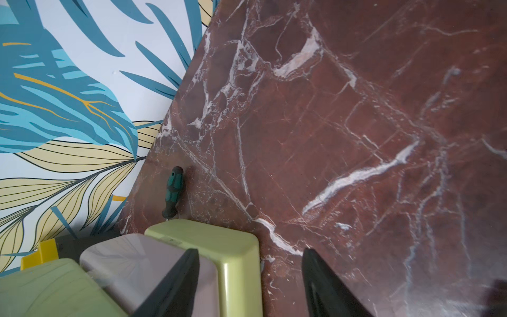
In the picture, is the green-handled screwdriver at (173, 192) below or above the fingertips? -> Above
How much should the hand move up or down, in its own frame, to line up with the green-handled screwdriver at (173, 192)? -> Down by 12.0 centimeters
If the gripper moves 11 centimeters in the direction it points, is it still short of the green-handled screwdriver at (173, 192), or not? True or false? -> True
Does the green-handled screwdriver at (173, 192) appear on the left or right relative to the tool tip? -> Left
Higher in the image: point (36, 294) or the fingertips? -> The fingertips
